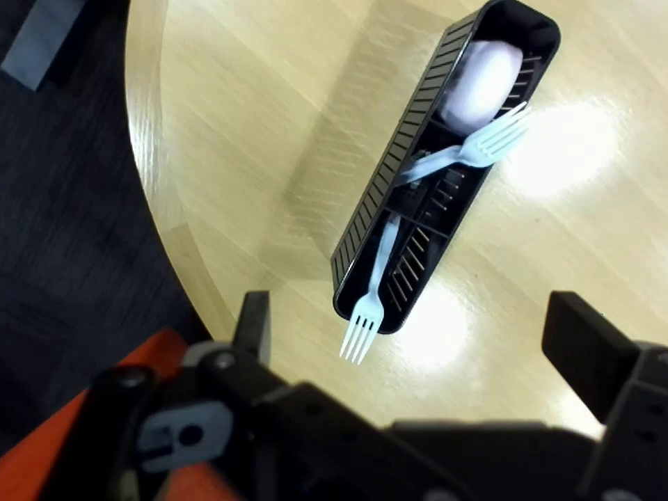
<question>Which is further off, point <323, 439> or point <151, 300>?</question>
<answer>point <151, 300></answer>
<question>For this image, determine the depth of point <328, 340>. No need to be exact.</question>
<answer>529 mm</answer>
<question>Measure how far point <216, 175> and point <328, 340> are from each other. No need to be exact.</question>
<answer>203 mm</answer>
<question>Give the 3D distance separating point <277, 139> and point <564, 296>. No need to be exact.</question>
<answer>353 mm</answer>
